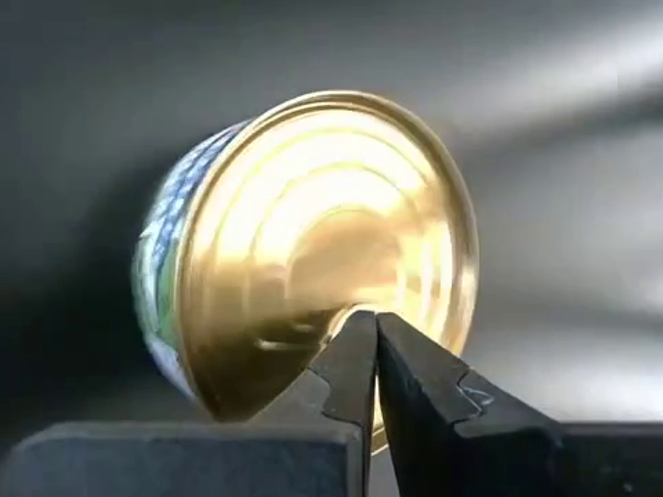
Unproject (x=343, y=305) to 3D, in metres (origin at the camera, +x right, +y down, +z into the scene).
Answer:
(0.003, 0.014, 0.110)

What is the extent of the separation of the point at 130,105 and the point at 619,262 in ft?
0.86

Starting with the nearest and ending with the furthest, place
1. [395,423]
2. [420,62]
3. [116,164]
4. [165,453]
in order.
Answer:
[165,453] < [395,423] < [116,164] < [420,62]

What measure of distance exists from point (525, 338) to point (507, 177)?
0.08m

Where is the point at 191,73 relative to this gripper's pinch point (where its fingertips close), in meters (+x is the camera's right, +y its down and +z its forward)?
(-0.048, -0.066, 0.009)

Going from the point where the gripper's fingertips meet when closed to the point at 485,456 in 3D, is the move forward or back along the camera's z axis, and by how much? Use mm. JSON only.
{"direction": "back", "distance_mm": 62}

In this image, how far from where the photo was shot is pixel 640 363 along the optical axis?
0.28 metres

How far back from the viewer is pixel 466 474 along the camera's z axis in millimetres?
53

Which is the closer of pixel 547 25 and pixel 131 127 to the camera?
pixel 131 127

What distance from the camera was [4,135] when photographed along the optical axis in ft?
0.32

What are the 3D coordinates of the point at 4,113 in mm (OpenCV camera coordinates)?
(-72, -29, 98)

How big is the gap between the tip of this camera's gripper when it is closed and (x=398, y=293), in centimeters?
1.4

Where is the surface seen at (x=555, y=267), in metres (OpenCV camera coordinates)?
(0.110, 0.009, 0.217)

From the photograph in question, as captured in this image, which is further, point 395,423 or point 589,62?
point 589,62

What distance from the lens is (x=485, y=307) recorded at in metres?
0.19

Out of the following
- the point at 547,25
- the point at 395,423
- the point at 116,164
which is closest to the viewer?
the point at 395,423

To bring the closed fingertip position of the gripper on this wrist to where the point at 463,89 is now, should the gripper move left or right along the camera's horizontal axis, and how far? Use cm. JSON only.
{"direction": "right", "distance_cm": 4.0}

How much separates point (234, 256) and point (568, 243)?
18.8 cm

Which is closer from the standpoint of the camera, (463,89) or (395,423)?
(395,423)

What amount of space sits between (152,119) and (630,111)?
0.26 meters

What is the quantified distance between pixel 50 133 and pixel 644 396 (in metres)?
0.36

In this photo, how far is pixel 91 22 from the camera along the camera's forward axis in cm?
10.5

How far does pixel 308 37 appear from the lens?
0.14 meters

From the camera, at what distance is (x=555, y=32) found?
0.20 metres

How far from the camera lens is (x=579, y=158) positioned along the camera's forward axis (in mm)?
222

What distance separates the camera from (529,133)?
19.7cm

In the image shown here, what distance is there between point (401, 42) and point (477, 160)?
0.06 meters
